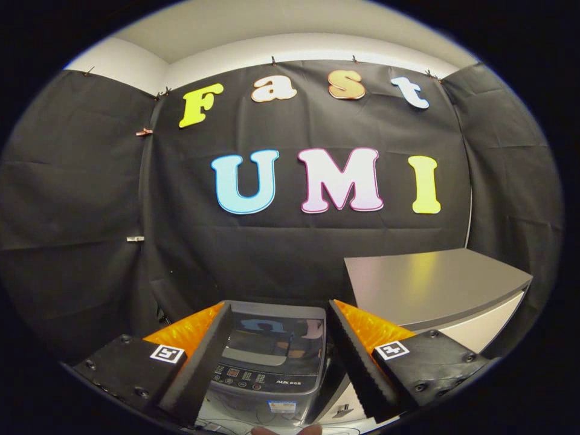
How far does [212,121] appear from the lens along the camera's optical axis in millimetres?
857

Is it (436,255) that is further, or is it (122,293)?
(122,293)

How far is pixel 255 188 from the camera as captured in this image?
0.838 meters

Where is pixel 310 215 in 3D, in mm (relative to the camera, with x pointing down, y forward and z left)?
(-10, 821, -84)

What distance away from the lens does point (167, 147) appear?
884mm

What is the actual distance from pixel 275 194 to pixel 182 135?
0.658m

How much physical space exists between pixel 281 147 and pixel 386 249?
693 millimetres

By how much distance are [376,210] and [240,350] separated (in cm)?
75.7

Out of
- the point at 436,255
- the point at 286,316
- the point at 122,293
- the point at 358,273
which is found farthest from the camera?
the point at 122,293

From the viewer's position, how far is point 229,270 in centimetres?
85.7

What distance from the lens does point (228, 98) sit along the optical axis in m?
0.851

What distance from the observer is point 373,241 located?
790 mm

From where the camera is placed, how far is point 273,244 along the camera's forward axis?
83.2cm

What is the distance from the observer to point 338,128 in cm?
80.1

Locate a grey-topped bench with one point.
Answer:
(432, 287)

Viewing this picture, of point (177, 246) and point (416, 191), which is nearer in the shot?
point (416, 191)

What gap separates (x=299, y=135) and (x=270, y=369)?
3.113 feet

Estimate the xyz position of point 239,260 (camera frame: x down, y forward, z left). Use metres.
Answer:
(0.218, 0.848, 0.225)

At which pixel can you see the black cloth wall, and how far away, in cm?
(275, 254), 83.1 cm

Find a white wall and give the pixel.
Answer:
(311, 45)
